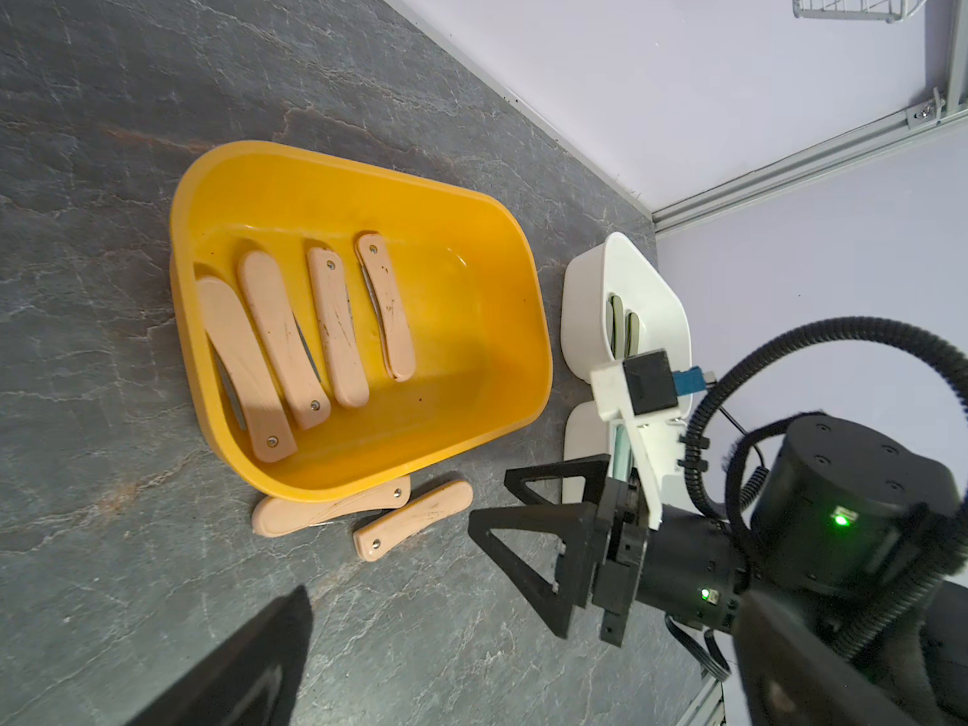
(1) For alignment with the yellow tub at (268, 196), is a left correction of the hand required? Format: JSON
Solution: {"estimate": true}
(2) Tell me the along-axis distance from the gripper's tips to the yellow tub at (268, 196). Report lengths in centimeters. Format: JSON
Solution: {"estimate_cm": 19.2}
